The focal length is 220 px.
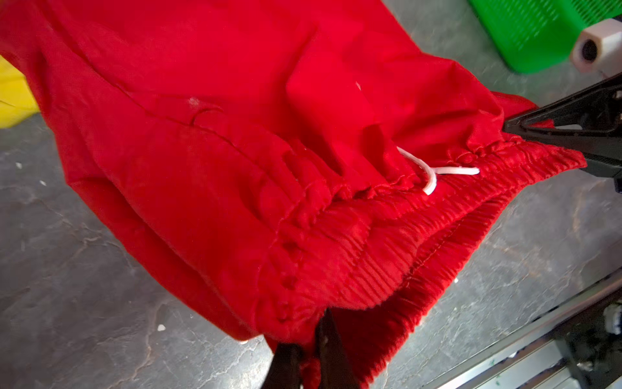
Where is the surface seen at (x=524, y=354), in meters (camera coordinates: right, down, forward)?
(0.263, 0.184, 0.266)

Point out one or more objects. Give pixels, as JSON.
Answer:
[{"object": "waistband", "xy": [404, 236]}]

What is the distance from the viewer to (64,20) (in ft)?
0.64

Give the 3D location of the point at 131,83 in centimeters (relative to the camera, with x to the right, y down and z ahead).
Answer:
(-15.9, -9.1, 19.5)

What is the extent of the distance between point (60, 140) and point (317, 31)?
262 mm

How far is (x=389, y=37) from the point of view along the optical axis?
0.27 m

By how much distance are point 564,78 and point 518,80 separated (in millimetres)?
106

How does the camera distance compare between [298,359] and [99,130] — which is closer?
[298,359]

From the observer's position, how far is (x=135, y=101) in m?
0.19

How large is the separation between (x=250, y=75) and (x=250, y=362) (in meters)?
0.27

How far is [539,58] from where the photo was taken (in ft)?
1.08

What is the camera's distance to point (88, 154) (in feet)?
0.57

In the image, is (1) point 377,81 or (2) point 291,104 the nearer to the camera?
(2) point 291,104

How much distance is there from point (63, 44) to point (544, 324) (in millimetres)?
592

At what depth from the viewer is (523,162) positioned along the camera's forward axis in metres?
0.17

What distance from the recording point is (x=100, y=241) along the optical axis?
219 mm

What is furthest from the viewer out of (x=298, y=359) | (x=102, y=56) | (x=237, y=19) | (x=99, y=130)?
(x=237, y=19)

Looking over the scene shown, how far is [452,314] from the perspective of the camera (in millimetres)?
262
